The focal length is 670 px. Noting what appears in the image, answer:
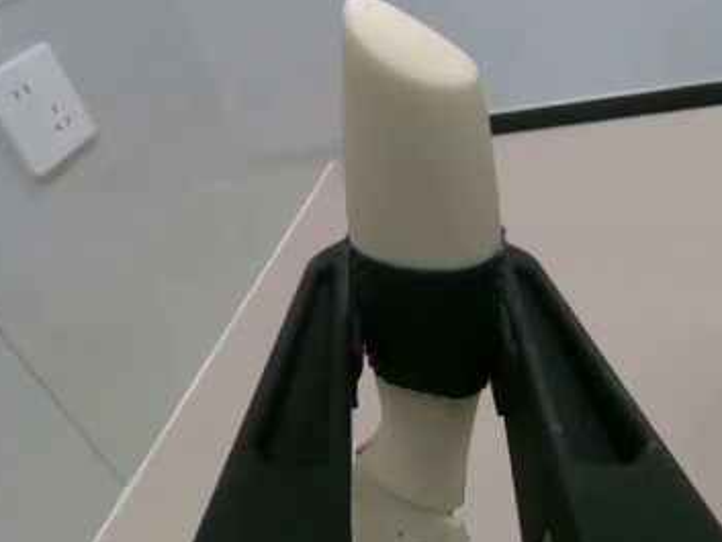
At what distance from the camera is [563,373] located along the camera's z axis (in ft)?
0.285

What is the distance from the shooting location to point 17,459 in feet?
1.706

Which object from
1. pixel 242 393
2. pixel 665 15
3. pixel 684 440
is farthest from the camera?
pixel 665 15

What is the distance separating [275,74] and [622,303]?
2.071ft

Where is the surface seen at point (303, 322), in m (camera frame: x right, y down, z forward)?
(-0.008, 0.008, 0.097)

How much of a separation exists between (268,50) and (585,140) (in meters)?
0.481

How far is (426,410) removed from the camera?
0.355ft

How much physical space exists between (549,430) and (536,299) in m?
0.029

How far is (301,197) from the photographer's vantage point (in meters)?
1.062

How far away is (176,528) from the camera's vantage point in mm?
571

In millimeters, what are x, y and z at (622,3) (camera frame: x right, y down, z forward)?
(741, -758, 1917)

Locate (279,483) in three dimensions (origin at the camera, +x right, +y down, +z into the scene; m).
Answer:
(-0.009, 0.023, 0.071)

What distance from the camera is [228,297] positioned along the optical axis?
83.2 cm

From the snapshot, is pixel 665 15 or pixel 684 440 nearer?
pixel 684 440

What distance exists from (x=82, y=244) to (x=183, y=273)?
14.6 cm

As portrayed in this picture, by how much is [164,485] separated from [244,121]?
0.502 metres

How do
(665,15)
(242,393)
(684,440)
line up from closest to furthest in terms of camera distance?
1. (684,440)
2. (242,393)
3. (665,15)

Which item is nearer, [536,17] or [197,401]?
[197,401]

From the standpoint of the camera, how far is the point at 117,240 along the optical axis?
66.4cm

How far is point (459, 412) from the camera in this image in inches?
4.31

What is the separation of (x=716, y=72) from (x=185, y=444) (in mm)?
1981

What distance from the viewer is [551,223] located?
0.798 m

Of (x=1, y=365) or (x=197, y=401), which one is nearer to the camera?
(x=1, y=365)
